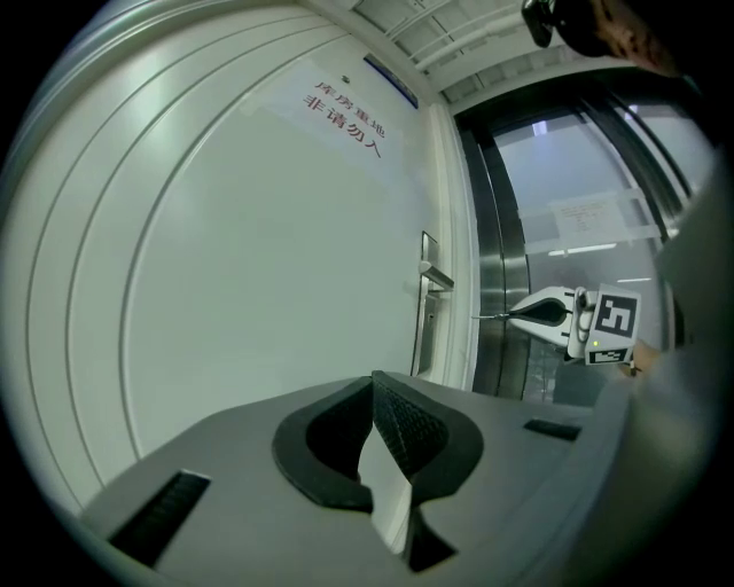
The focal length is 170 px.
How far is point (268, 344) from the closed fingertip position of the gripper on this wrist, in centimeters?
13.6

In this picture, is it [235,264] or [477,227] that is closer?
[235,264]

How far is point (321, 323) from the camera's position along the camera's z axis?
218 mm

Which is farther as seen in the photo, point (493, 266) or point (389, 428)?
point (493, 266)

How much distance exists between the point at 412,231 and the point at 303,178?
0.809 feet

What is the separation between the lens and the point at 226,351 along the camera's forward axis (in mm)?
143

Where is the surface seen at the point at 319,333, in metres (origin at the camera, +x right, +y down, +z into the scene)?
(-0.064, 0.054, 0.215)

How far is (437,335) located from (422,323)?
7.3 centimetres

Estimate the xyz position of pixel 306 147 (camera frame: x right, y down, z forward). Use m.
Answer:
(-0.093, -0.215, 0.205)

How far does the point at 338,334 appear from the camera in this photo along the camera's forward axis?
23.4cm

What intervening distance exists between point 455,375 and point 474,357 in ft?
0.712

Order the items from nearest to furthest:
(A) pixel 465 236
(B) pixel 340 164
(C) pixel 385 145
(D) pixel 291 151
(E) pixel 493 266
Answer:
1. (D) pixel 291 151
2. (B) pixel 340 164
3. (C) pixel 385 145
4. (A) pixel 465 236
5. (E) pixel 493 266

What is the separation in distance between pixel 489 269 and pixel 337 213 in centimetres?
65.5

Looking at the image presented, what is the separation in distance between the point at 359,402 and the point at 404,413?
26 millimetres

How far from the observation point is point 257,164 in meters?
0.163

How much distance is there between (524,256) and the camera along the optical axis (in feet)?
1.927

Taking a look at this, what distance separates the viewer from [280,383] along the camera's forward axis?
177mm

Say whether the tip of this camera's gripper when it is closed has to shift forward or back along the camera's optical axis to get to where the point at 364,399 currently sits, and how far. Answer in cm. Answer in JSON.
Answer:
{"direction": "back", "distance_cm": 1.8}

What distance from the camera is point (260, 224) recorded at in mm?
171

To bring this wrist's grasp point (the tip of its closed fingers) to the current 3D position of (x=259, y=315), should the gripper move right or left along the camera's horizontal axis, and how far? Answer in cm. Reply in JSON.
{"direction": "left", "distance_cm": 12.7}

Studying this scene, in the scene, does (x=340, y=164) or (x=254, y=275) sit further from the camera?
(x=340, y=164)

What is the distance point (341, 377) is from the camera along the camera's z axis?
0.761 feet

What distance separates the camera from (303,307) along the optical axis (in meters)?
0.203

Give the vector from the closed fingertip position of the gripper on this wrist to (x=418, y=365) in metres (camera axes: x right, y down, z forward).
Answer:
(0.095, 0.102, 0.231)

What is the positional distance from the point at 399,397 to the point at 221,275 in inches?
7.50

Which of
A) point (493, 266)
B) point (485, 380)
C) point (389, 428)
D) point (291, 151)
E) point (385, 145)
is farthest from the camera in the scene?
point (493, 266)

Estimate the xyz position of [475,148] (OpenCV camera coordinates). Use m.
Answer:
(0.598, -0.808, 0.716)
